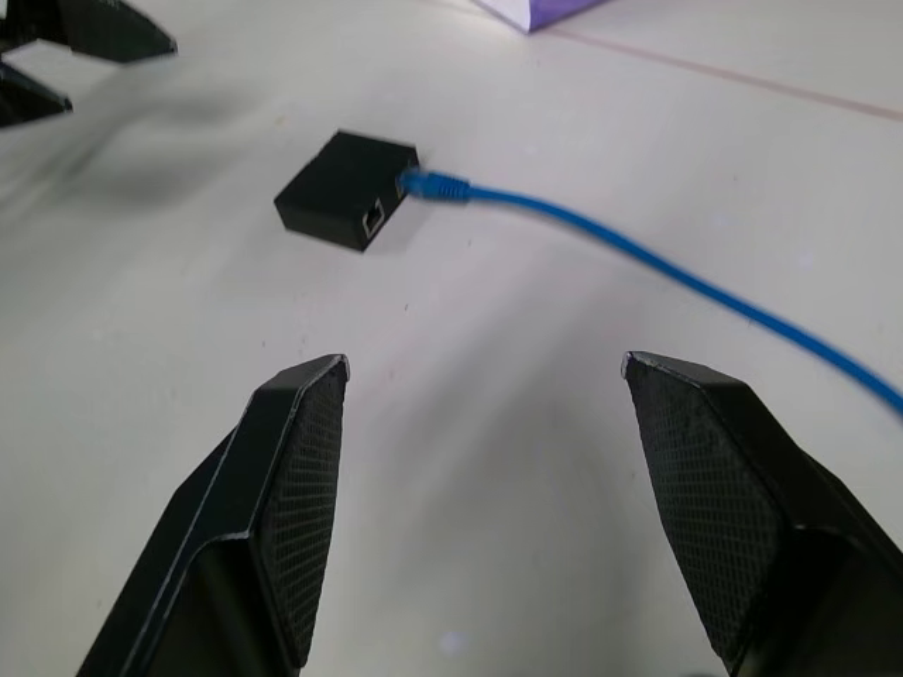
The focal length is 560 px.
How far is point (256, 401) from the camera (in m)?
0.075
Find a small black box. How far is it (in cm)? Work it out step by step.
Location: (346, 193)
Edges: (312, 235), (383, 141)
Apparent size = √((383 − 312)² + (235 − 141)²) = 118 px
Actual size ≈ 5.3 cm
Depth = focal length × actual size ÷ apparent size = 560 × 5.3 ÷ 118 = 25.2 cm
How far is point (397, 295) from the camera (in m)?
0.217
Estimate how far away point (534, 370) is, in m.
0.185
